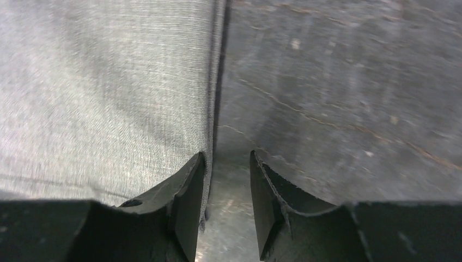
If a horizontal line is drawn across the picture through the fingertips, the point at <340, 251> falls below it.
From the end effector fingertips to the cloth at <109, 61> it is 97 mm.
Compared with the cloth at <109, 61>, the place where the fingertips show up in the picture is lower.
